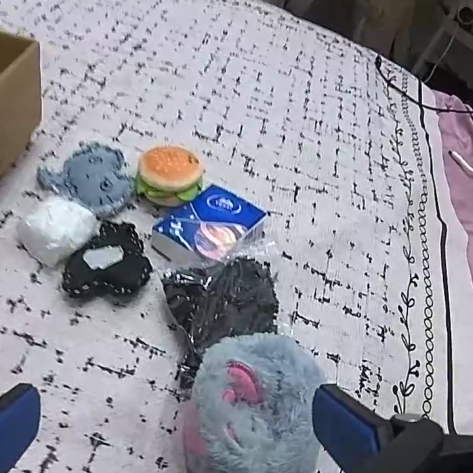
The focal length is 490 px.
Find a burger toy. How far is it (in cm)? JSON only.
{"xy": [168, 175], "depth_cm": 33.9}
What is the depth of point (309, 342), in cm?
32.9
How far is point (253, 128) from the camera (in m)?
0.447
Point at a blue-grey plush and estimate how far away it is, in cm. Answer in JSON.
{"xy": [91, 175], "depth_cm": 34.3}
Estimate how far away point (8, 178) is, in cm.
34.8
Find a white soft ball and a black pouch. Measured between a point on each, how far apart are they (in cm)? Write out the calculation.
White soft ball: at (55, 231), depth ≈ 30.0 cm
Black pouch: at (107, 270), depth ≈ 29.8 cm
Offset across the image ≈ 4.2 cm
Depth offset = 30.0 − 29.8 = 0.2 cm
Distance = √(offset across the image² + depth offset²) = √(4.2² + 0.2²) = 4.2 cm
